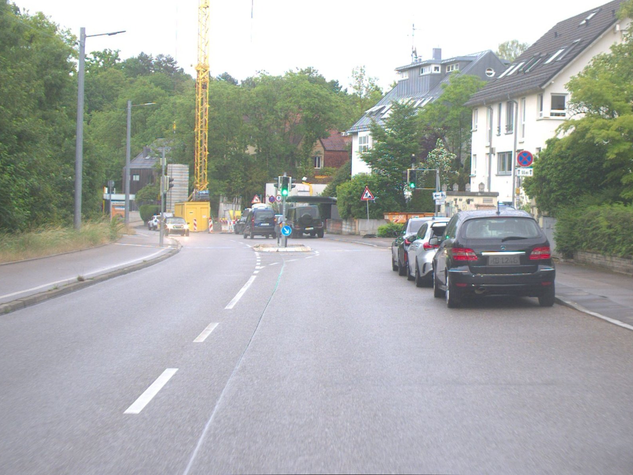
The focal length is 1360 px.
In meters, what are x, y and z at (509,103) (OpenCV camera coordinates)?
(11.18, -7.71, 78.24)

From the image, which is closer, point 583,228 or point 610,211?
point 610,211

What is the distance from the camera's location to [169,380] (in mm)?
12930

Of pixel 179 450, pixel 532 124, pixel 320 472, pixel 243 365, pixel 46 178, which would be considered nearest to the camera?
pixel 320 472

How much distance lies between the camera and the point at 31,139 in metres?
47.1

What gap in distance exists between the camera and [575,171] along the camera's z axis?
3792cm

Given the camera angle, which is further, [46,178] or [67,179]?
[67,179]

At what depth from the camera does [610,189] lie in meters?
37.9

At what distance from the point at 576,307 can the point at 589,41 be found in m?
51.1

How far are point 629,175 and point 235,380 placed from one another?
2505 cm

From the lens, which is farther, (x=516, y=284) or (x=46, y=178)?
(x=46, y=178)

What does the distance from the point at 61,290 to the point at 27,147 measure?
2188 centimetres

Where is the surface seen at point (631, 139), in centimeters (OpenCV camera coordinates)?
(798, -246, 3426)

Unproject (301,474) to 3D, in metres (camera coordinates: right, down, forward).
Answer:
(-0.09, 1.43, 8.22)

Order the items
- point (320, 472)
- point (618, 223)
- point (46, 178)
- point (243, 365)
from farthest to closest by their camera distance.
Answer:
point (46, 178), point (618, 223), point (243, 365), point (320, 472)

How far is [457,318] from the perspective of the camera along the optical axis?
20.3 m

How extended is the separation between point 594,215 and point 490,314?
50.9 feet

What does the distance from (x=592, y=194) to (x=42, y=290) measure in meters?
17.8

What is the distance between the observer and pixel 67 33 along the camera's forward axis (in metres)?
78.9

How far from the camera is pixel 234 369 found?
13.7 metres

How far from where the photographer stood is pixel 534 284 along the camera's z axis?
21747 mm

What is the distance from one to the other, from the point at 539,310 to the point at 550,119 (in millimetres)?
49882

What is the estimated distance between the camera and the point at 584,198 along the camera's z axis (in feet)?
125
